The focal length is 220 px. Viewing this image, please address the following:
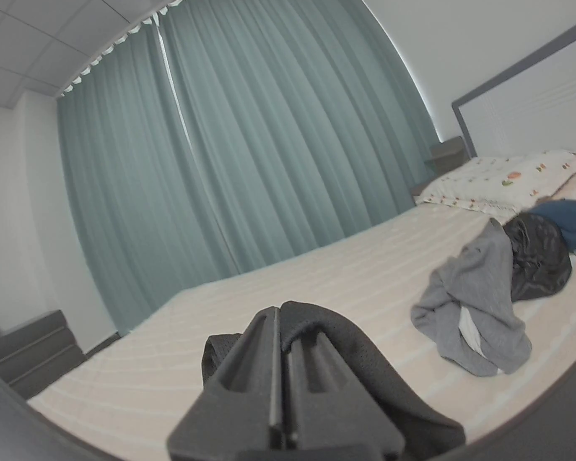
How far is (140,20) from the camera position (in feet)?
3.962

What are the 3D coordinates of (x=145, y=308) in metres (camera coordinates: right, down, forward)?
(-1.277, 0.751, 1.727)

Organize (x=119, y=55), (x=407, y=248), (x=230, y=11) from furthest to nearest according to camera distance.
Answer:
1. (x=119, y=55)
2. (x=230, y=11)
3. (x=407, y=248)

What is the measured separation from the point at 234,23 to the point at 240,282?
188.0 cm

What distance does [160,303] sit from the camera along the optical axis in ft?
5.546

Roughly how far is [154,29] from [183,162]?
1.416m

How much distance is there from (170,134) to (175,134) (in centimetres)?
5.2

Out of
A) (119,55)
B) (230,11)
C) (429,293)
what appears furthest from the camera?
(119,55)

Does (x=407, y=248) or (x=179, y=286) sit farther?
(x=179, y=286)

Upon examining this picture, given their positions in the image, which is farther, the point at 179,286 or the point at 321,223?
the point at 179,286

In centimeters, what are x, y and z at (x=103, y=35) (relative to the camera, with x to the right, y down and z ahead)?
(-181.1, -182.0, 113.2)

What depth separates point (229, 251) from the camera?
59.92 inches

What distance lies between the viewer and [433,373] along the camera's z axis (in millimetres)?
254

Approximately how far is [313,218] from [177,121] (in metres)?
1.243

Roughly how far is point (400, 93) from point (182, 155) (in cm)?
165.1

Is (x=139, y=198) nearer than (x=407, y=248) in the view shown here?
No

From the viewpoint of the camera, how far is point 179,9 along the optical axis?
3.913 ft

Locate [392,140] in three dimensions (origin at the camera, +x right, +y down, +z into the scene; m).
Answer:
(0.736, -0.602, 1.341)

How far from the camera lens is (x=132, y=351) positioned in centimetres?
63.4

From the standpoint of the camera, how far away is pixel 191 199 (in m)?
1.475

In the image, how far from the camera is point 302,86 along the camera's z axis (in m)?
1.272

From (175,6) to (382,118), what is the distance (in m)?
2.138

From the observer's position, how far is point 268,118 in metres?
1.334
